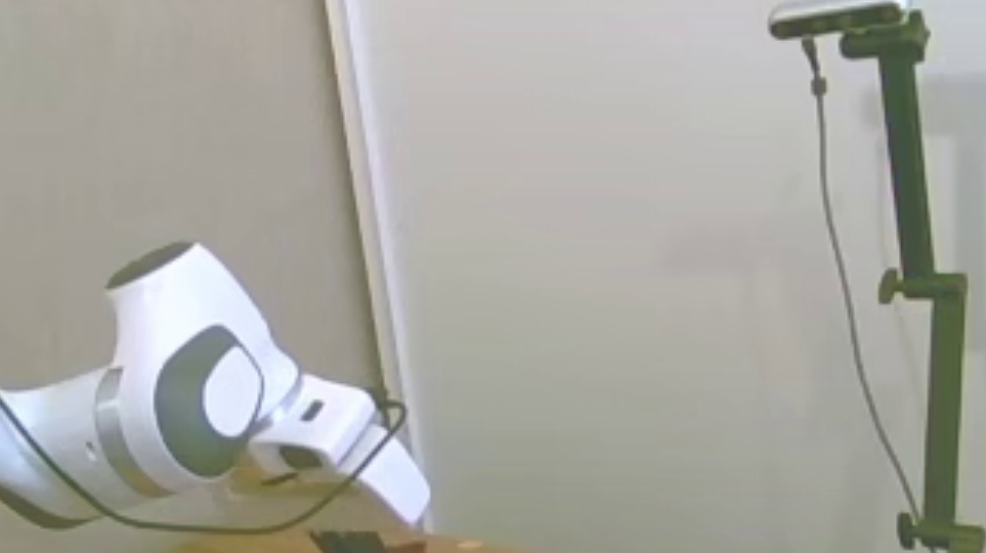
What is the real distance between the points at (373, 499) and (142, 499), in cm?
16.7
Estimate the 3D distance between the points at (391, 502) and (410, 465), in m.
0.03
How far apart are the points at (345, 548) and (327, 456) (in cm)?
14.2
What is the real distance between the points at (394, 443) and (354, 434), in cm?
3.5
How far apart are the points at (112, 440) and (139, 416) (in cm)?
2.7
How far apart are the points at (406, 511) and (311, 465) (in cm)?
7.7
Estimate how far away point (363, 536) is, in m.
0.96
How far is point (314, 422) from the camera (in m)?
0.87
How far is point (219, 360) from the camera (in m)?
0.79
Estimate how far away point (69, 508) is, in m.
0.81
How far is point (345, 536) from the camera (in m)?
0.95
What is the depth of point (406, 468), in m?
0.89
